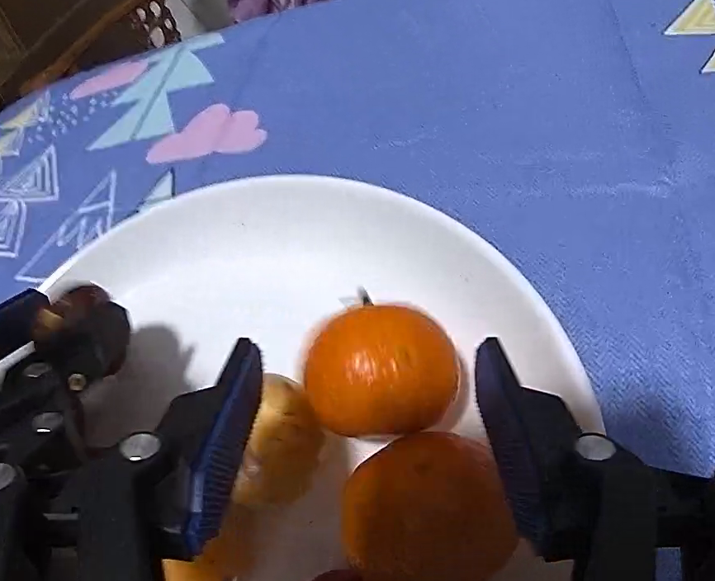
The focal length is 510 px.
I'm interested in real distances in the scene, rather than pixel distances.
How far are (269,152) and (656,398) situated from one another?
0.750ft

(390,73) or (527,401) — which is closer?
(527,401)

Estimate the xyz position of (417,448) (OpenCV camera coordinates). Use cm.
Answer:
(1.5, 4.0, 12.3)

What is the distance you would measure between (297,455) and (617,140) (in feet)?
0.650

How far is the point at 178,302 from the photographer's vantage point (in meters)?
0.217

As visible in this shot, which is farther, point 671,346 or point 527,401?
point 671,346

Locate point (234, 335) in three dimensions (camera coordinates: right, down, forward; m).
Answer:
(-0.050, 0.019, 0.203)

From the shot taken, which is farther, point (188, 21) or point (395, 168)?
point (188, 21)

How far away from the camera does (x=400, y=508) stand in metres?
0.113

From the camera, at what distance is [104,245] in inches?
8.58

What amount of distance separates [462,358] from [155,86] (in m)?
0.327

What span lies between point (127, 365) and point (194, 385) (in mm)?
38

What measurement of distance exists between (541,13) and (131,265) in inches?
11.32

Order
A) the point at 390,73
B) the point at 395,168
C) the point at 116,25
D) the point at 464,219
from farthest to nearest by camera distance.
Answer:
the point at 116,25
the point at 390,73
the point at 395,168
the point at 464,219

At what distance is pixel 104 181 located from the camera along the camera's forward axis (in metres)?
0.311

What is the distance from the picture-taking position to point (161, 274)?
221 millimetres

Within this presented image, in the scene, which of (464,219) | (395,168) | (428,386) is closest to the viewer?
(428,386)

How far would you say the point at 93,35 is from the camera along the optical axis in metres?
0.801

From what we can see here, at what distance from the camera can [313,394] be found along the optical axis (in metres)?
0.148

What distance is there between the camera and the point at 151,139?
0.319m

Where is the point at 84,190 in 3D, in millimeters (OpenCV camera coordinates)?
(-191, -64, 313)

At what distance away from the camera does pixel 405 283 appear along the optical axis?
0.604 feet

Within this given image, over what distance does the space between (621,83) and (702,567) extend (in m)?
0.253
